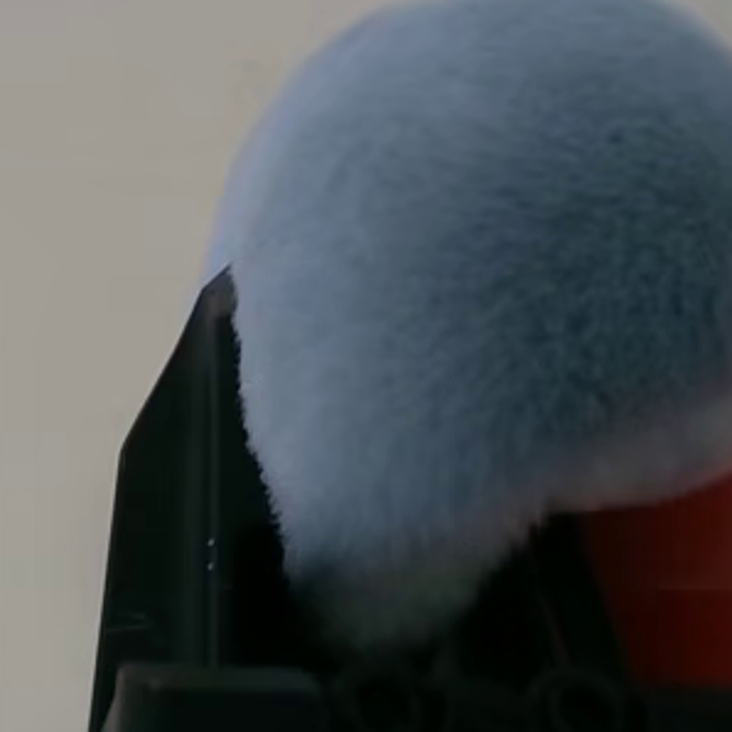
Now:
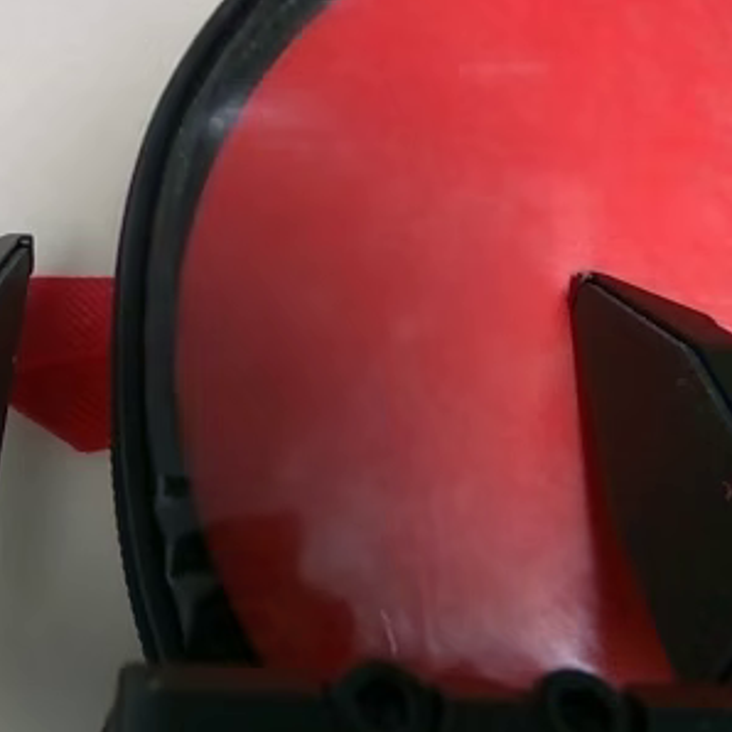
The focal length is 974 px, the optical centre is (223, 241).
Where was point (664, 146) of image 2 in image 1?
out of view
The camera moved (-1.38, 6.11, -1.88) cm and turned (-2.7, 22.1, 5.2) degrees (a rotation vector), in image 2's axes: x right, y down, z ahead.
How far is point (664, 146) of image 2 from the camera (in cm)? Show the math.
Match in image 1: out of view, so can't triangulate
Estimated depth ≈ 12.8 cm
